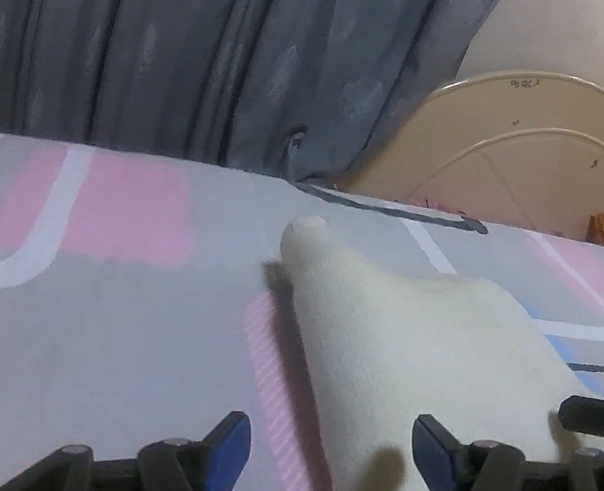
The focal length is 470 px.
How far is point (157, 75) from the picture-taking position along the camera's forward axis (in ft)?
3.82

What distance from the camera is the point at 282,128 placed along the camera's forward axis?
1.25 m

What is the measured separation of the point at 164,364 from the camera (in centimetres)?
22.5

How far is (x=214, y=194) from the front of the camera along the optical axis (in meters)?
0.42

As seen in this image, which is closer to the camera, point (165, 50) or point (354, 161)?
point (165, 50)

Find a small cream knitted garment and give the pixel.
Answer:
(407, 351)

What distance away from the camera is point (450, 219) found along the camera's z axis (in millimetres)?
553

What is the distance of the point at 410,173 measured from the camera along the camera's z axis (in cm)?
147.1

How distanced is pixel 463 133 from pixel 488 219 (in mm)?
361

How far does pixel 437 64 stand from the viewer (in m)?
1.20

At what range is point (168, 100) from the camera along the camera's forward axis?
1219mm

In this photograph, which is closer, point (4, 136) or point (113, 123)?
point (4, 136)

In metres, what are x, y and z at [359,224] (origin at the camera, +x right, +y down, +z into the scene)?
(0.055, -0.021, 0.454)

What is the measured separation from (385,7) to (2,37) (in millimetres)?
1027

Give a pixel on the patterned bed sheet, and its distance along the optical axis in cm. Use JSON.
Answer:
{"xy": [32, 327], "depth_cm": 21.6}

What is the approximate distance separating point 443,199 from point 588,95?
71.0 centimetres

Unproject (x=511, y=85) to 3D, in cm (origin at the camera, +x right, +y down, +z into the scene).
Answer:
(67.6, -55.4, 137.9)

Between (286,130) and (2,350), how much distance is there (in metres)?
1.12

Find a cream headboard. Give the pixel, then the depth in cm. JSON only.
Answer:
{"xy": [545, 159], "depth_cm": 153.4}

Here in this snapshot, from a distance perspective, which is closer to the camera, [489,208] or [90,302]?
[90,302]
